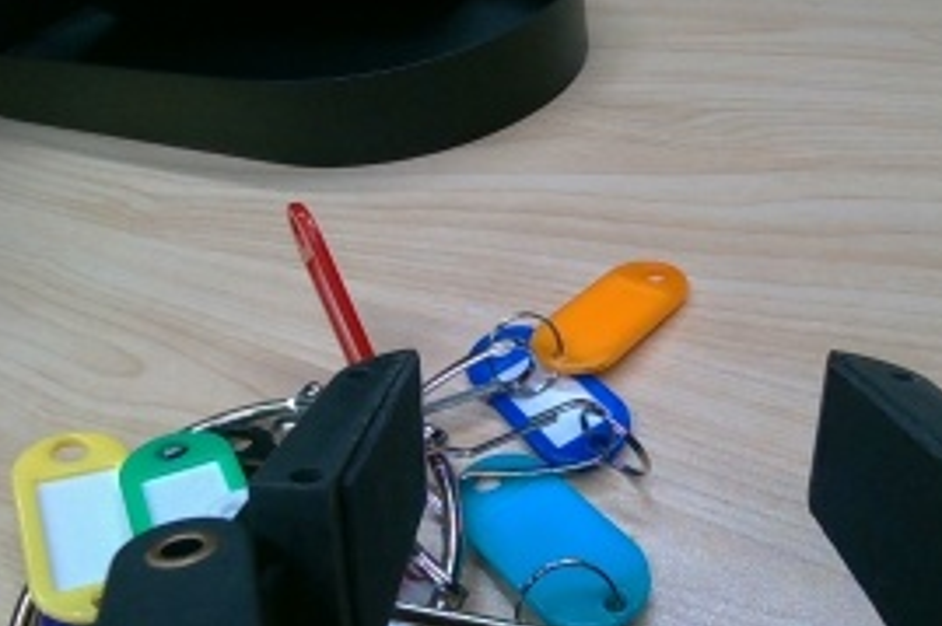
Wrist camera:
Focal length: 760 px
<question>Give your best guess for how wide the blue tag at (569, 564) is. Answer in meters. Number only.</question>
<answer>0.022</answer>
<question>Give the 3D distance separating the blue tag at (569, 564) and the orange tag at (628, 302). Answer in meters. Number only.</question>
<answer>0.074</answer>
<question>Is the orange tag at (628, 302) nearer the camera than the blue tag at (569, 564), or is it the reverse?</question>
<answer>blue tag</answer>
